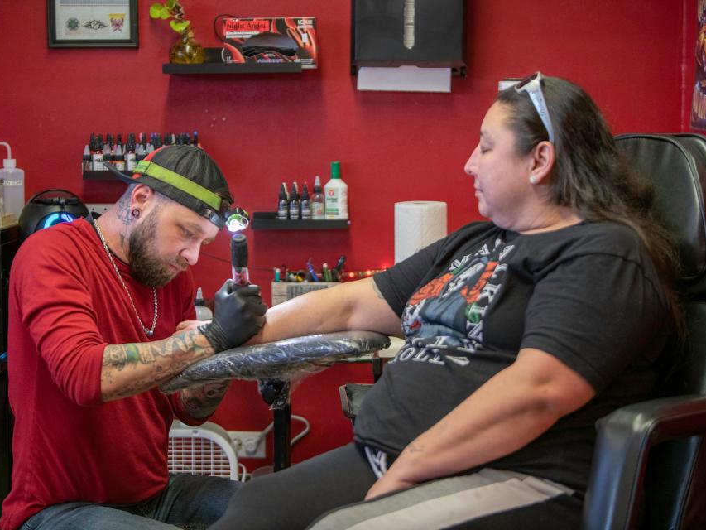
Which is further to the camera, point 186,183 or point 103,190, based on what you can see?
point 103,190

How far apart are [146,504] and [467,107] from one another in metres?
2.03

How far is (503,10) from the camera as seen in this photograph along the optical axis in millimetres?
3285

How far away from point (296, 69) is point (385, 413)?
1897 millimetres

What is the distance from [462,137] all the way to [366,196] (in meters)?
0.43

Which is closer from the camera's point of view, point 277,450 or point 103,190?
point 277,450

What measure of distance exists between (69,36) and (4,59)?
282 mm

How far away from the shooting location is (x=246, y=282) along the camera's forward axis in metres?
1.76

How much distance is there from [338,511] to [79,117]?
2534mm

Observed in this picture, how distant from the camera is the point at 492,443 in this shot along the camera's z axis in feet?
4.47

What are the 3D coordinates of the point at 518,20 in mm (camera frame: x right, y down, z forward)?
(617, -911, 3291)

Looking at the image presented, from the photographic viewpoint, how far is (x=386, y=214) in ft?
11.3

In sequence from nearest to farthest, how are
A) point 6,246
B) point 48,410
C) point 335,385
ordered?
point 48,410, point 6,246, point 335,385

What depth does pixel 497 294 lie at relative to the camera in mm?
1493

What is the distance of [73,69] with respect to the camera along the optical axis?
342 centimetres

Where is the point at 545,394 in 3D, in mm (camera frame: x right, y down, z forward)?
(290, 195, 1329)

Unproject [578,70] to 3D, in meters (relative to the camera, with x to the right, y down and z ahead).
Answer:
(0.84, -0.72, 3.30)

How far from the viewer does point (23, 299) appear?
5.63 feet

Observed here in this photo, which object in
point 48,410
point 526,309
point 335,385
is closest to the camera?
point 526,309

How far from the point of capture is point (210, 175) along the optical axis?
1.89 m

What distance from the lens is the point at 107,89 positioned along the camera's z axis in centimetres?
342

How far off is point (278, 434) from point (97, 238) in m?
0.61

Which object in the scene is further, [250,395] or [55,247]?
[250,395]
